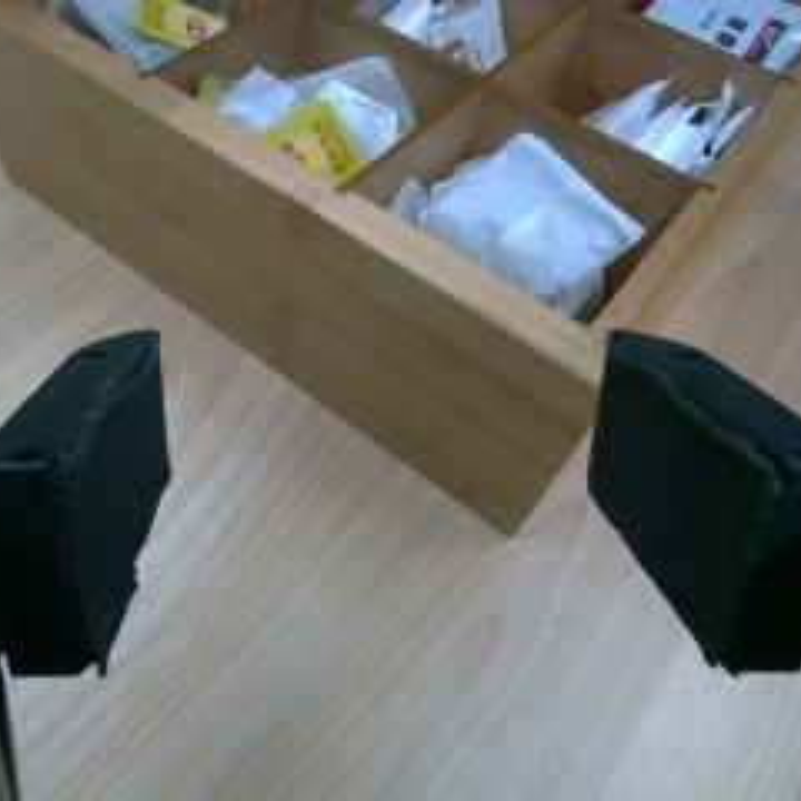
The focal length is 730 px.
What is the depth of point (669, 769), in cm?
17.8
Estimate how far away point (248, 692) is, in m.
0.182
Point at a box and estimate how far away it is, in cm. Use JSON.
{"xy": [425, 348], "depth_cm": 17.9}
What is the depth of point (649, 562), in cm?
9.2
